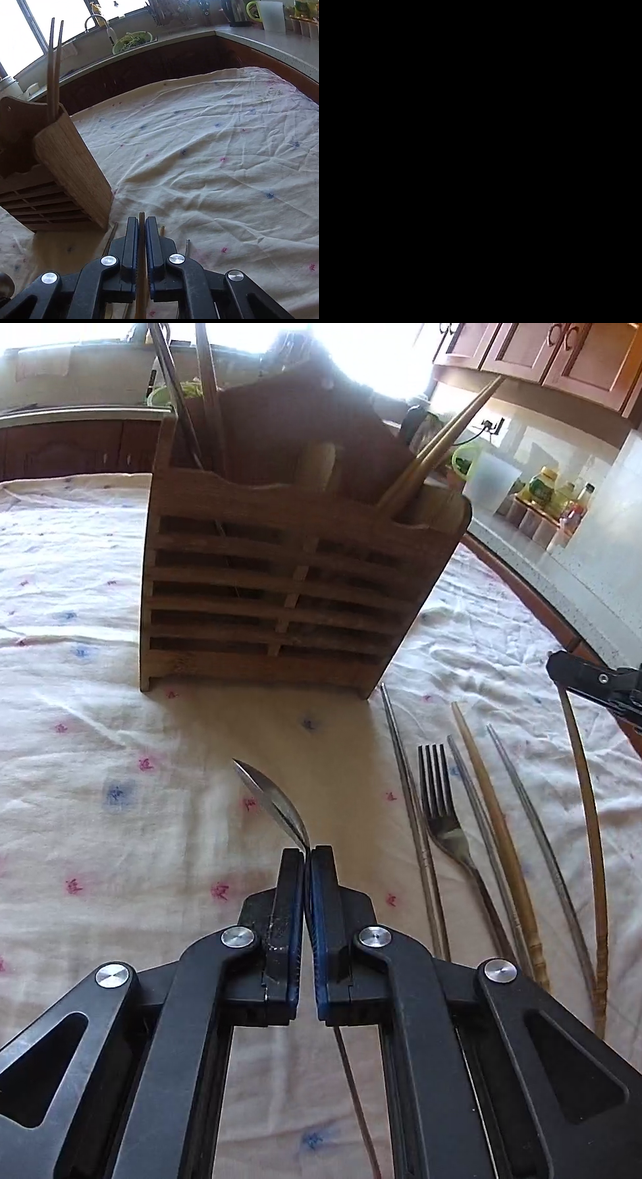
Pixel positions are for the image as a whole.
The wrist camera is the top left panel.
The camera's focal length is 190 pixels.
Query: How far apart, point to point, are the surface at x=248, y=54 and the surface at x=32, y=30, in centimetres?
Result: Approximately 200.4 cm.
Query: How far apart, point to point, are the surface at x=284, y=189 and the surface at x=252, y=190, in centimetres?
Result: Approximately 3.9 cm.
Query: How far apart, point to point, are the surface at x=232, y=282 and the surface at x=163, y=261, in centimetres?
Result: Approximately 3.3 cm.
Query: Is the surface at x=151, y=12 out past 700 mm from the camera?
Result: Yep.
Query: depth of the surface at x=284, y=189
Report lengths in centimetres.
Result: Approximately 18.1 cm.
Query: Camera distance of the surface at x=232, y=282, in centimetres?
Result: Approximately 6.2 cm.
